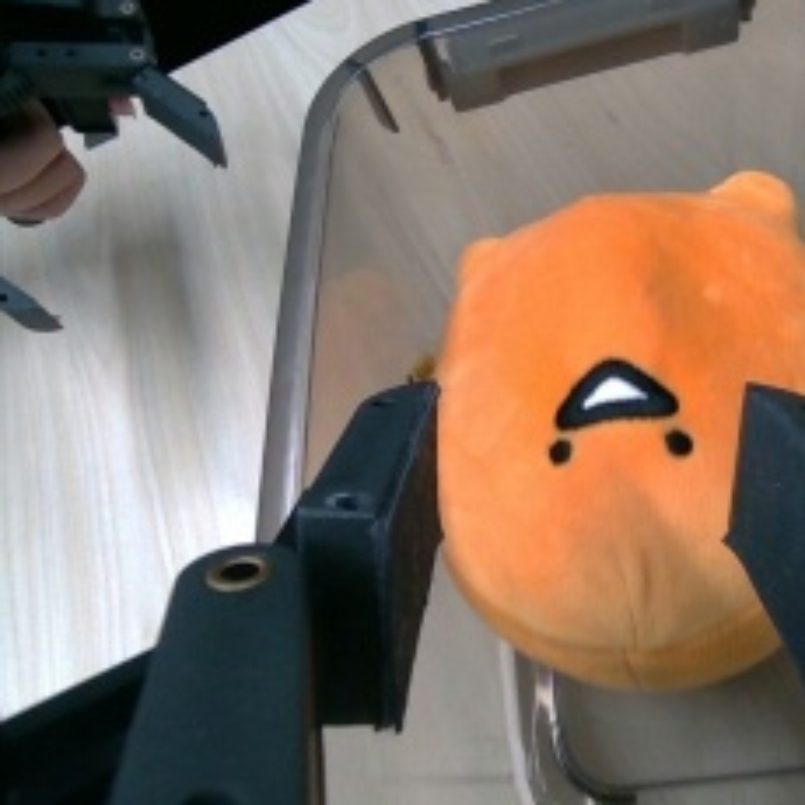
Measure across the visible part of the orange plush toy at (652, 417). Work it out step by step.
Actual span ≈ 12.3 cm
Edges: (632, 197), (677, 688)
Apparent span = √((677 - 632)² + (688 - 197)²) = 493 px
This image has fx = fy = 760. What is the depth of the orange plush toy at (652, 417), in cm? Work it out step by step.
Depth = focal length · actual span / apparent span = 760 · 12.3 / 493 = 19.0 cm
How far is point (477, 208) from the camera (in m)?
0.364
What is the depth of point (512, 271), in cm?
20.4
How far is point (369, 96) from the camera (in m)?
0.225
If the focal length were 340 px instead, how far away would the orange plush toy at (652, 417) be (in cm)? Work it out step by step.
Depth = focal length · actual span / apparent span = 340 · 12.3 / 493 = 8.5 cm
